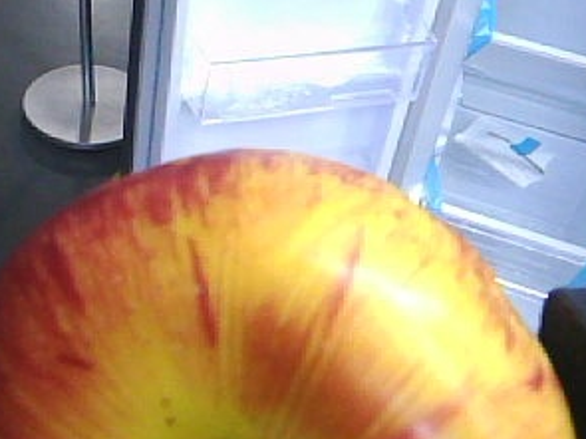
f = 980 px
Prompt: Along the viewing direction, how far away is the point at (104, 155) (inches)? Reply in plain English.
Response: From where the picture was taken, the point at (104, 155) is about 79.3 inches away.

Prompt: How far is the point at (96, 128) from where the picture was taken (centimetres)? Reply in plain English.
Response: The range from the camera to the point at (96, 128) is 203.7 centimetres.

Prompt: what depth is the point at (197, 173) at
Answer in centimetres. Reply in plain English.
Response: The distance between the lens and the point at (197, 173) is 10.0 centimetres.

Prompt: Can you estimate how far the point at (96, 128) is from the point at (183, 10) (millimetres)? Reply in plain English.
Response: The straight-line distance between the point at (183, 10) and the point at (96, 128) is 1095 millimetres.

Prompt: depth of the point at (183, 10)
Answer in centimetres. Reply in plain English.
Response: Looking through the camera, the point at (183, 10) is about 98.4 centimetres away.

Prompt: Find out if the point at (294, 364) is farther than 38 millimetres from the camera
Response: Yes

